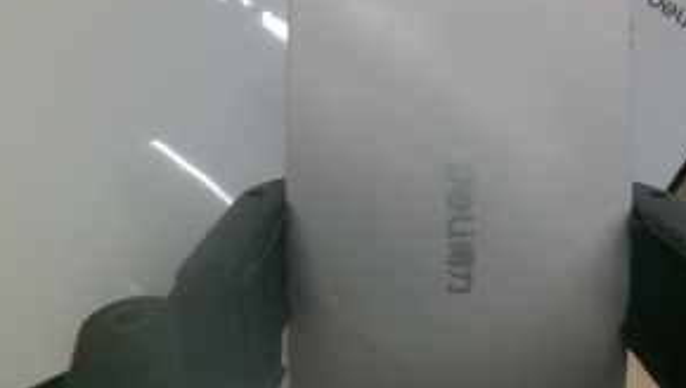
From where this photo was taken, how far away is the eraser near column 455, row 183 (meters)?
Somewhere near 0.081 meters.
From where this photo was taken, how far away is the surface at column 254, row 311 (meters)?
Somewhere near 0.074 meters.
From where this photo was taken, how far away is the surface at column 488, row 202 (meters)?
Somewhere near 0.080 meters.
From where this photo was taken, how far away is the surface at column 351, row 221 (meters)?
Somewhere near 0.085 meters.
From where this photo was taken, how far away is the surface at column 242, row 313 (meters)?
Somewhere near 0.072 meters.
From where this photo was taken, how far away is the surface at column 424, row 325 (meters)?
Somewhere near 0.083 meters.
